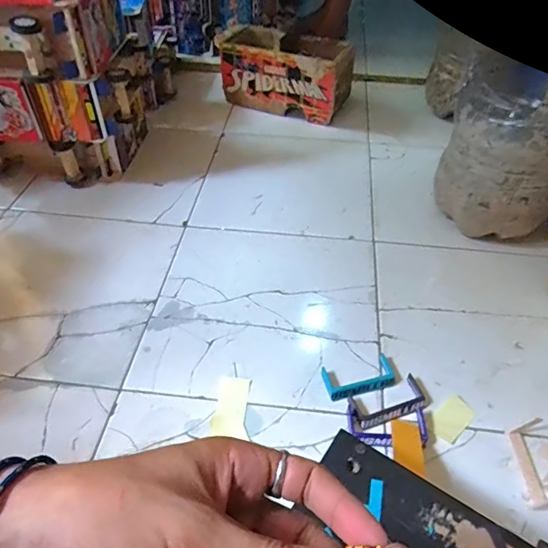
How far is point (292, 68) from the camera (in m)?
1.227
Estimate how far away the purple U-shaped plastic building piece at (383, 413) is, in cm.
68.4
